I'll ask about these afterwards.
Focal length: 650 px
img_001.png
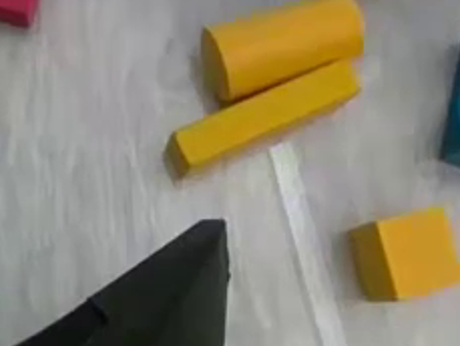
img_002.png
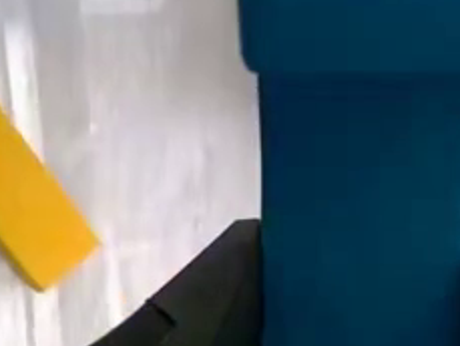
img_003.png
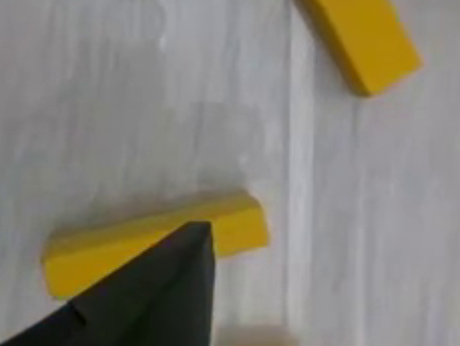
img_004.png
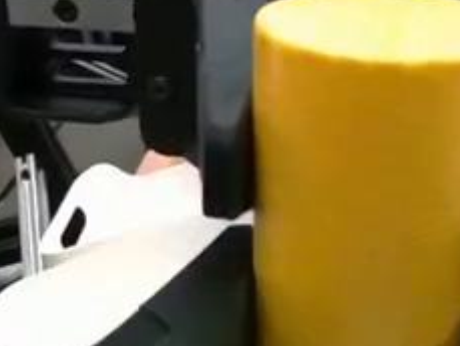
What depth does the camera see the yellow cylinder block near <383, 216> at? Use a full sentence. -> From where the picture was taken, the yellow cylinder block near <383, 216> is about 7.3 cm away.
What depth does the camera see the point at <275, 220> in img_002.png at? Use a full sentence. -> The point at <275, 220> in img_002.png has a depth from the camera of 8.2 cm.
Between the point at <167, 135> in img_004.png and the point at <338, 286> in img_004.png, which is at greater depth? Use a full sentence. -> Of the point at <167, 135> in img_004.png and the point at <338, 286> in img_004.png, the camera is farther from the point at <167, 135> in img_004.png.
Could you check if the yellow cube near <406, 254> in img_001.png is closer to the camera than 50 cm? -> Yes.
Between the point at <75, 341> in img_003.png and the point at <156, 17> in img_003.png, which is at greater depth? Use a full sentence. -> Of the point at <75, 341> in img_003.png and the point at <156, 17> in img_003.png, the one farther from the camera is the point at <156, 17> in img_003.png.
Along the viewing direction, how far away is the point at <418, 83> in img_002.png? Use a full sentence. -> The estimated depth of the point at <418, 83> in img_002.png from the camera is 7.1 cm.
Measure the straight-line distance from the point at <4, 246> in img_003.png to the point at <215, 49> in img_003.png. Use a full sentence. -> The Euclidean distance from the point at <4, 246> in img_003.png to the point at <215, 49> in img_003.png measures 10.4 cm.
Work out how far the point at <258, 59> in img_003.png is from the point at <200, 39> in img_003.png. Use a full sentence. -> Going straight from the point at <258, 59> in img_003.png to the point at <200, 39> in img_003.png covers 2.3 cm.
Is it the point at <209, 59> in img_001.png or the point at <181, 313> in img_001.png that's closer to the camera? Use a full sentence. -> Depth-wise, of the point at <209, 59> in img_001.png and the point at <181, 313> in img_001.png, the nearer is the point at <181, 313> in img_001.png.
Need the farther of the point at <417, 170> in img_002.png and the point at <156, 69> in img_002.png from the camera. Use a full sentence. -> Of the point at <417, 170> in img_002.png and the point at <156, 69> in img_002.png, the more remote from the camera is the point at <156, 69> in img_002.png.
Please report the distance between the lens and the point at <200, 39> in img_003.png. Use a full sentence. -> The point at <200, 39> in img_003.png sits 24.3 cm from the camera.
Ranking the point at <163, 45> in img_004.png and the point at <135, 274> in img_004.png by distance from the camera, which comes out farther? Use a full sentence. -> Measured from the camera, the farther of the point at <163, 45> in img_004.png and the point at <135, 274> in img_004.png is the point at <135, 274> in img_004.png.
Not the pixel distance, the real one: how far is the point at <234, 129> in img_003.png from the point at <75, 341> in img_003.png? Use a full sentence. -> The distance separating the point at <234, 129> in img_003.png and the point at <75, 341> in img_003.png is roughly 18.4 cm.
